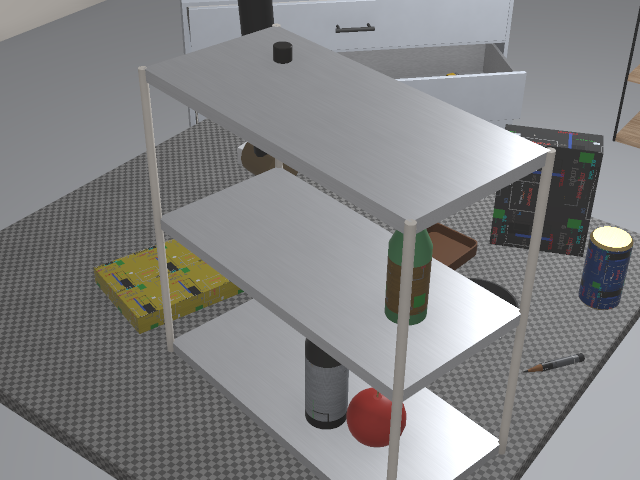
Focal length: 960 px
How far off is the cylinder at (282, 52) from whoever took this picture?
1.19 meters
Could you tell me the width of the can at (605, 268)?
0.06 meters
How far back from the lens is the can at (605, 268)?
1.49 meters
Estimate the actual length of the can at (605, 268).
0.13 meters
